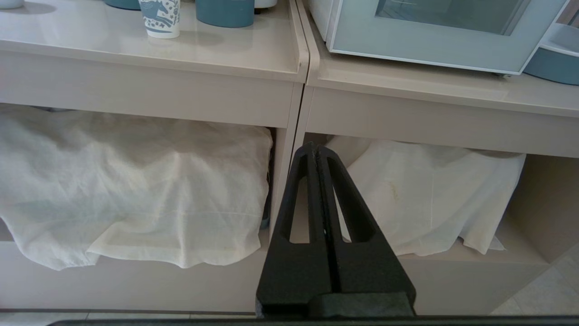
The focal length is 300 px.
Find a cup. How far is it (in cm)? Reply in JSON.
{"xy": [159, 18], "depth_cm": 46.2}
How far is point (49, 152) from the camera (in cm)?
69.0
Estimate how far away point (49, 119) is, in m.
0.741
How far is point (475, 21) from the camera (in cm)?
50.0
